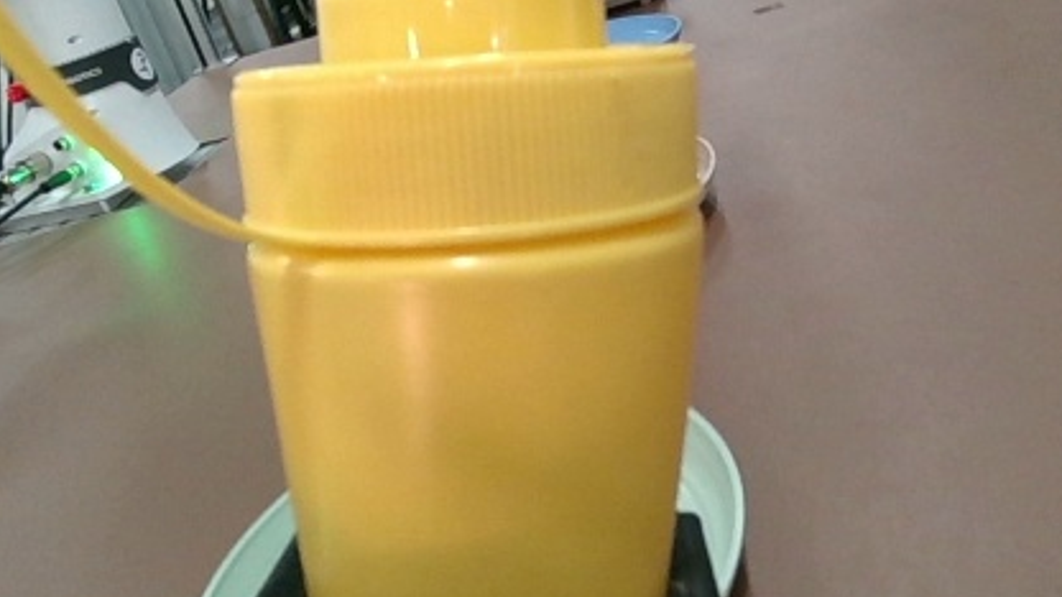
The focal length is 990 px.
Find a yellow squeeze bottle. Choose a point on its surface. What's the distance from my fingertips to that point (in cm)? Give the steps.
Where the fingertips would meet: at (510, 565), depth ~ 16.4 cm
Yellow squeeze bottle: at (476, 292), depth ~ 8.7 cm
Forward = object depth - fingertip depth = 8.7 - 16.4 = -7.7 cm
Right of the fingertips ~ 0.2 cm
Down from the fingertips ~ -5.2 cm
Straight-line distance = sqrt(forward**2 + right**2 + down**2) = sqrt((-7.7)**2 + 0.2**2 + (-5.2)**2) = 9.3 cm
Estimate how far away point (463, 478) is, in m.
0.092
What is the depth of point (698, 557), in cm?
14.1
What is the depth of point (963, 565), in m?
0.304
